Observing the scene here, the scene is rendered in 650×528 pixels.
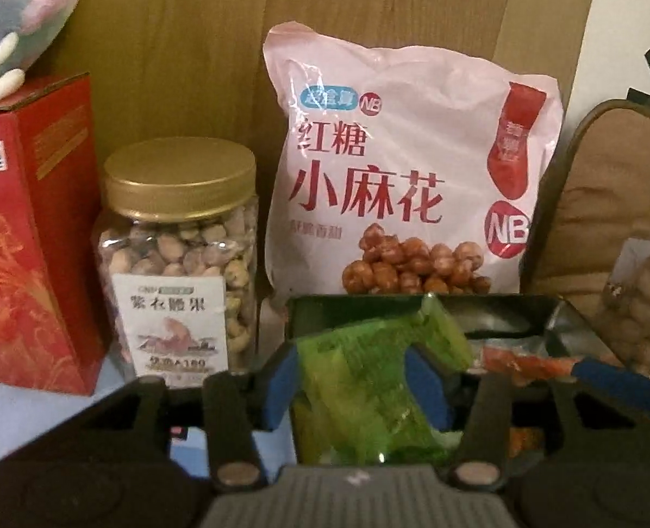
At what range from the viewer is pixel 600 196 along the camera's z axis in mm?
322

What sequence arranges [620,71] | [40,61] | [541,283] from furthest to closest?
[541,283]
[620,71]
[40,61]

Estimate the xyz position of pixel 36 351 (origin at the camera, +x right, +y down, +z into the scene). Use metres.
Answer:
(-0.188, 0.056, 0.207)

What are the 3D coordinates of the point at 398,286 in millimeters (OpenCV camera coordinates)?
(48, 15, 259)

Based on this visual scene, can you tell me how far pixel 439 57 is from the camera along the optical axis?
251mm

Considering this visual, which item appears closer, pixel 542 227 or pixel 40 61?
pixel 40 61

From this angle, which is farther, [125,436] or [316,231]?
[316,231]

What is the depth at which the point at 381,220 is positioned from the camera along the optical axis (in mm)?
248

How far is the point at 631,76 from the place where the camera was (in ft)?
0.90

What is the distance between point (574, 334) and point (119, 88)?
370 millimetres

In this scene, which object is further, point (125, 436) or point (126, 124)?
point (126, 124)

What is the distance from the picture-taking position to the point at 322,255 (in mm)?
258

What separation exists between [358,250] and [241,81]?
144mm

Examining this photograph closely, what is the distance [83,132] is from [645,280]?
425 mm

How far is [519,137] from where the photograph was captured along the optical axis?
0.888 feet

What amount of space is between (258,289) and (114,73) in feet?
0.63

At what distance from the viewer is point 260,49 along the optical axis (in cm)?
24.7

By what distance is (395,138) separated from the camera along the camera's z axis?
23.9 cm

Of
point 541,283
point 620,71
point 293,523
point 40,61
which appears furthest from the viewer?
point 541,283

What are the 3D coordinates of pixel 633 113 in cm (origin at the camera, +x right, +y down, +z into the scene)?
(29.1, -14.4, 28.2)

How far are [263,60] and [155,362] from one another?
0.686ft

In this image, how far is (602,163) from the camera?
307mm

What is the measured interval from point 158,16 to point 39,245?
17.1 centimetres
